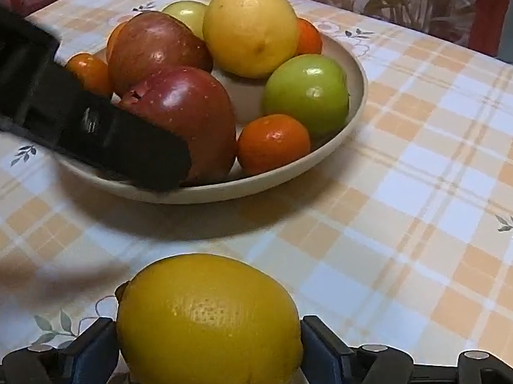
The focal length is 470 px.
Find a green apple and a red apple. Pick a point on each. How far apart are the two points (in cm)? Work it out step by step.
Green apple: pixel (307, 89), depth ≈ 22.9 cm
Red apple: pixel (185, 100), depth ≈ 19.9 cm
Offset across the image ≈ 6.2 cm
Depth offset = 22.9 − 19.9 = 3.0 cm
Distance = √(offset across the image² + depth offset²) = √(6.2² + 3.0²) = 6.9 cm
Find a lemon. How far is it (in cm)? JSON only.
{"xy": [206, 328], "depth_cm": 11.7}
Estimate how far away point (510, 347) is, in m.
0.159
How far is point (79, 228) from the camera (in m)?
0.239
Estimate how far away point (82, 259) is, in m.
0.224
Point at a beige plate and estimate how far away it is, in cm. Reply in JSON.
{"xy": [245, 92], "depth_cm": 29.2}
